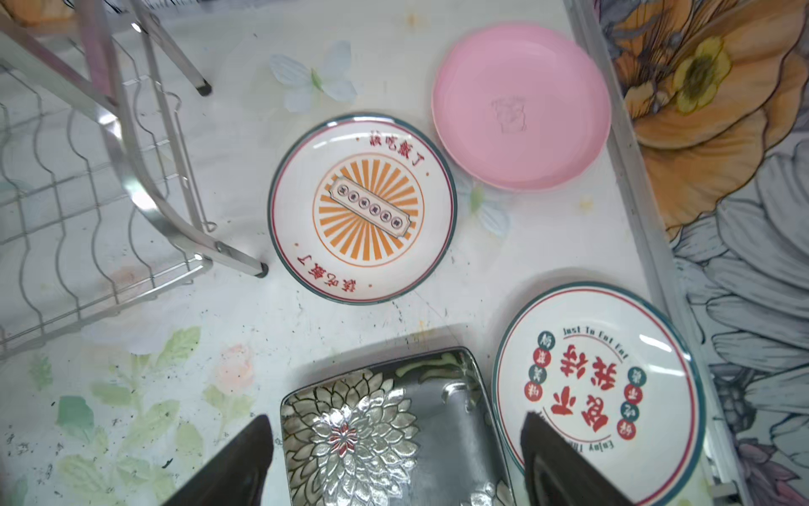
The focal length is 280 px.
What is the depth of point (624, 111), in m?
0.394
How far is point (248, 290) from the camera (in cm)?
30.7
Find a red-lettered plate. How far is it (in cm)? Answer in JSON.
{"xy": [599, 378], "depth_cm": 28.9}
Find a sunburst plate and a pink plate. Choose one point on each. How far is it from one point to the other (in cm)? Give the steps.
Sunburst plate: at (362, 207), depth ≈ 31.6 cm
Pink plate: at (521, 104), depth ≈ 33.5 cm
Difference across the image ≈ 22.2 cm
Depth difference = 33.5 - 31.6 = 1.9 cm
Total distance = sqrt(difference across the image^2 + depth difference^2) = sqrt(22.2^2 + 1.9^2) = 22.3 cm
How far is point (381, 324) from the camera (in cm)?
30.2
